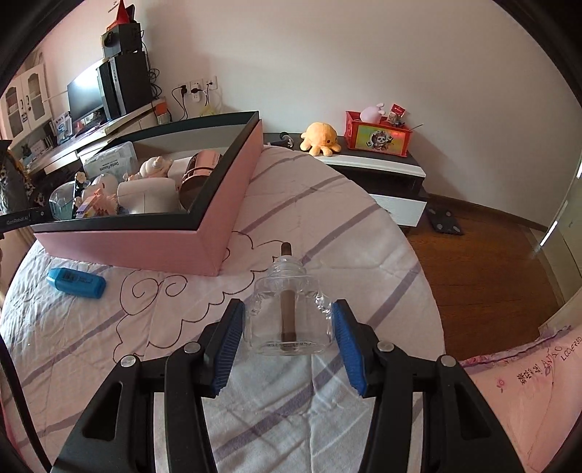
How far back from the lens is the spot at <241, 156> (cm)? 19.9
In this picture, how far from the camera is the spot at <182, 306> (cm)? 14.1
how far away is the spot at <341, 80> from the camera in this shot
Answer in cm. 91.8
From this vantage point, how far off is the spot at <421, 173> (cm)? 90.1
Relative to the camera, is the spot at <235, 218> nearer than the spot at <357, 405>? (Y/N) N
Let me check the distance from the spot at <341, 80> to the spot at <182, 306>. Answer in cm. 127.2
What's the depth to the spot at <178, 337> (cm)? 12.5
